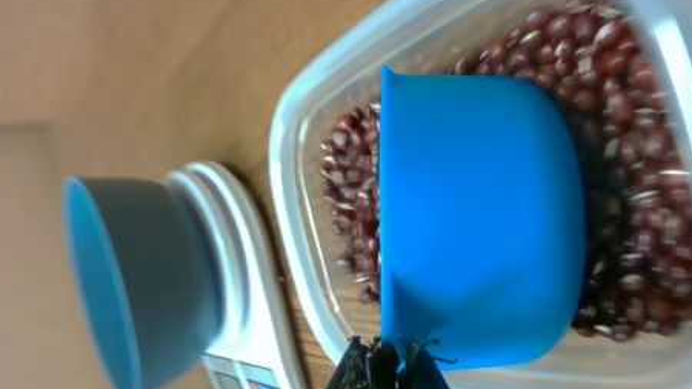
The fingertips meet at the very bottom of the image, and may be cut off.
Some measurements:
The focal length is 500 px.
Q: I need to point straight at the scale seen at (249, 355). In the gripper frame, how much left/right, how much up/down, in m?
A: Go 0.116m left and 0.199m down.
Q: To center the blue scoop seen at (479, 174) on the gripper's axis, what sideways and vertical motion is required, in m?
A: It's 0.018m right and 0.026m up.
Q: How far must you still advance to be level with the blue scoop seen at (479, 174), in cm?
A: Around 3.5cm forward.
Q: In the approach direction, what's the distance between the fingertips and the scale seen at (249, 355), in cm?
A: 21.7cm forward.
